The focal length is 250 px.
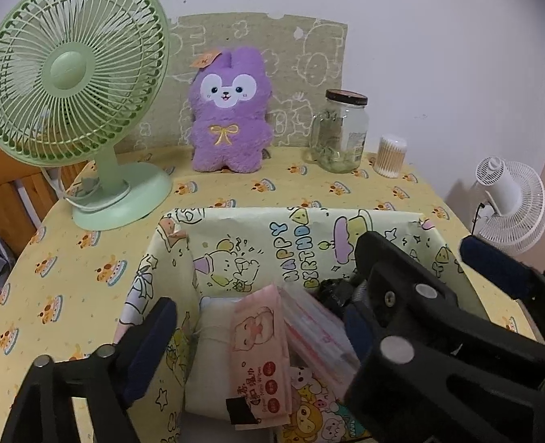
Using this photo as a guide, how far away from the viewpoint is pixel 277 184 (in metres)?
0.379

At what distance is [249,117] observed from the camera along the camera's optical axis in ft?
1.202

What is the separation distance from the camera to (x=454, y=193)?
2.115ft

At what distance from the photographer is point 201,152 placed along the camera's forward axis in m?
0.382

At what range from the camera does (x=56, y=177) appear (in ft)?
1.437

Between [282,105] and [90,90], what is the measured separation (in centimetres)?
36.3

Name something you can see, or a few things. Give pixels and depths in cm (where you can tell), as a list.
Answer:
- cartoon storage box (240,242): 16.7 cm
- green table fan (72,85): 14.0 cm
- glass jar (341,131)
- yellow tablecloth (66,275): 21.2 cm
- purple plush bunny (230,113): 35.3 cm
- pink wet wipes pack (262,360): 12.4 cm

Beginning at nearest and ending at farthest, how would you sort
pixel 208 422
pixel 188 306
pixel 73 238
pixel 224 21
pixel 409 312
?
pixel 409 312 → pixel 208 422 → pixel 188 306 → pixel 73 238 → pixel 224 21

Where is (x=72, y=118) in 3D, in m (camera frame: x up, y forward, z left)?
(0.101, 0.164, 0.187)

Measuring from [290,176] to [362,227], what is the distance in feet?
0.817

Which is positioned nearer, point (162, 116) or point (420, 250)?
point (420, 250)

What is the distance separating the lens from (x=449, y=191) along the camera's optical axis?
637 millimetres

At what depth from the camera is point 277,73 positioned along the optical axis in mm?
411

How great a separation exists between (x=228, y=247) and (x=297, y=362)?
0.088 m

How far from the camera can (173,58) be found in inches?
14.23

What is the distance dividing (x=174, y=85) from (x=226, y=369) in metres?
0.464

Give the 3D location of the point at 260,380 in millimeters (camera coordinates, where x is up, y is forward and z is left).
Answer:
(-86, 116, 5)

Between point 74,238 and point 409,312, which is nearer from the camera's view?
point 409,312
